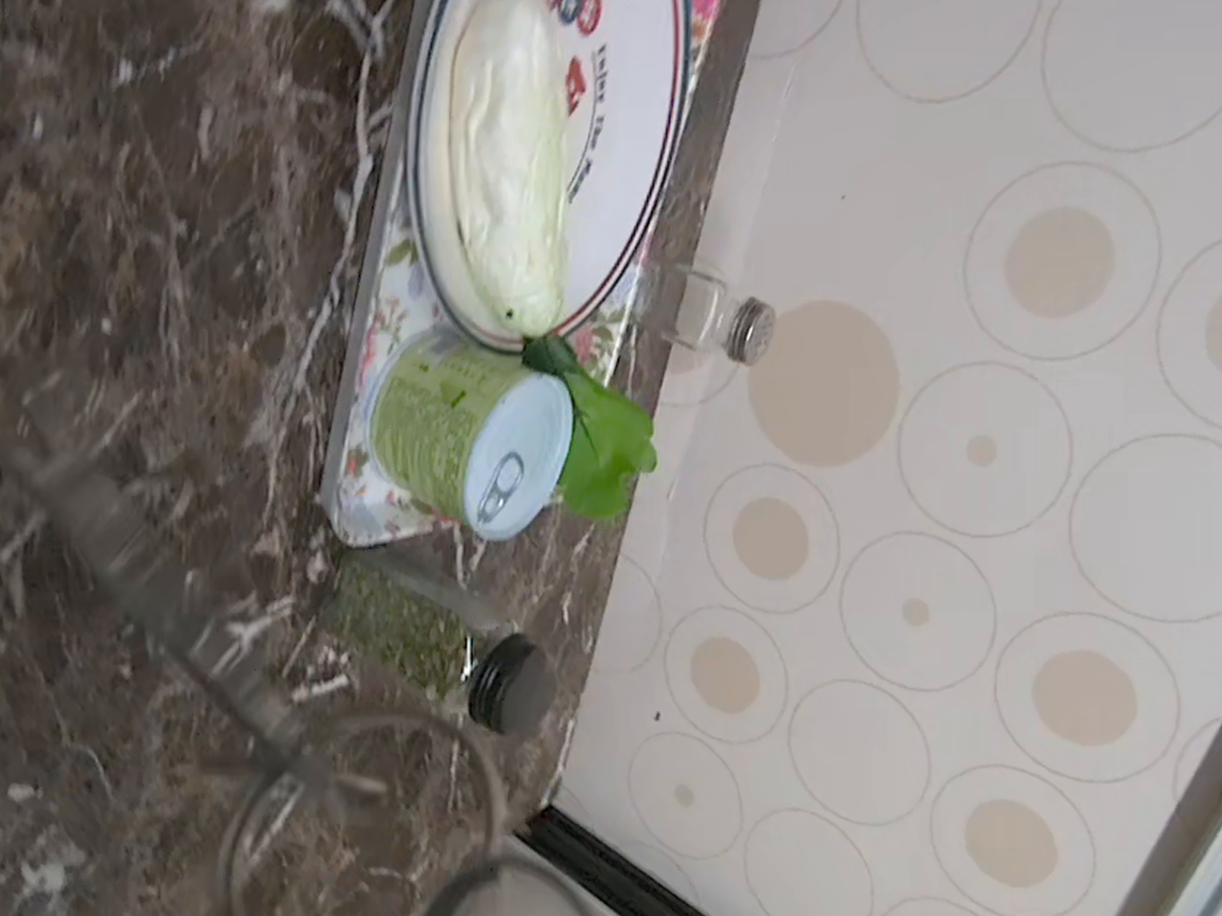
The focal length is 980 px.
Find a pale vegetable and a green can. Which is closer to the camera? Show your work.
Pale vegetable: pixel (512, 57), depth ≈ 36.6 cm
Green can: pixel (473, 423), depth ≈ 41.4 cm
Comparison: 36.6 < 41.4
Closer: pale vegetable
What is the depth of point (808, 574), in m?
0.70
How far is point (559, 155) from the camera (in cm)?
40.1
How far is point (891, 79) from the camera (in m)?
0.60
